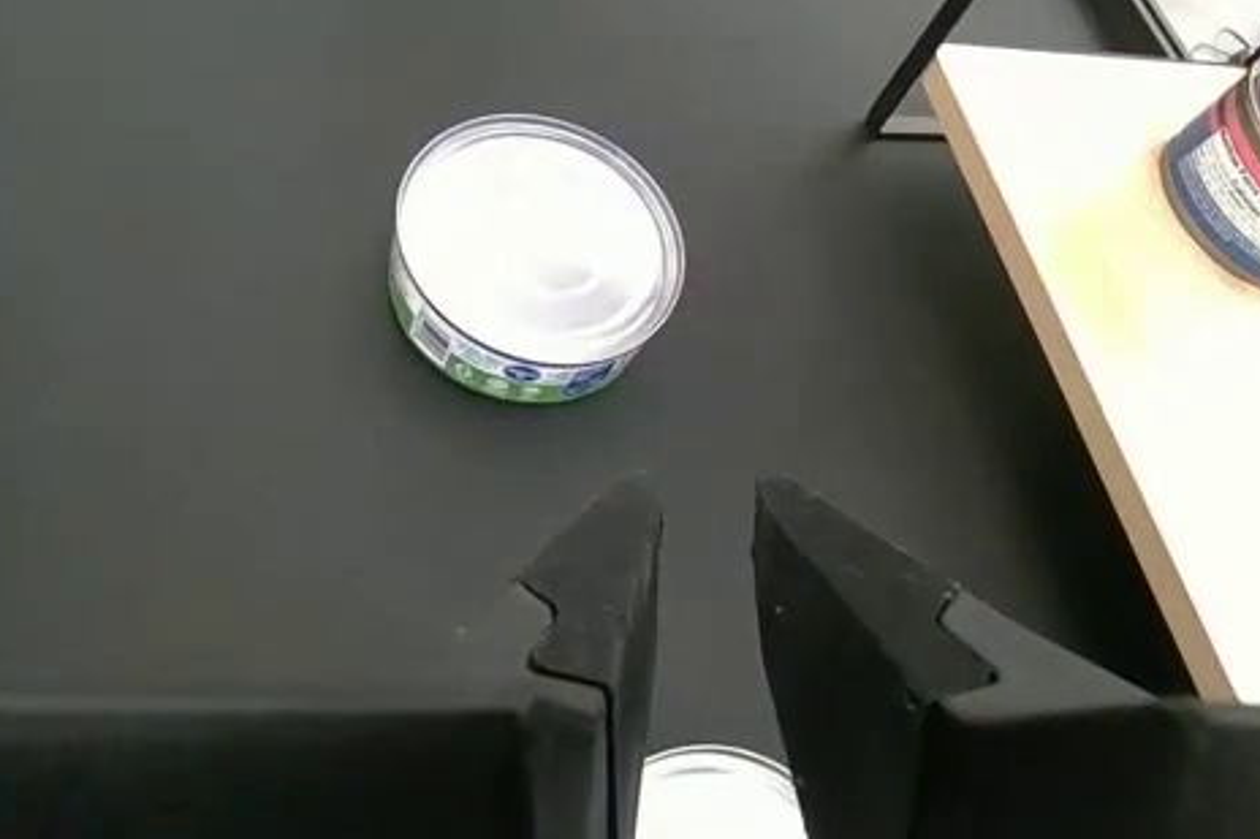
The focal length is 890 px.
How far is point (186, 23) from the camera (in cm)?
28.6
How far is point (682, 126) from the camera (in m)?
0.339
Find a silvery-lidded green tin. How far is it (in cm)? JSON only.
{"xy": [539, 253], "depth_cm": 25.1}
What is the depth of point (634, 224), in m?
0.265
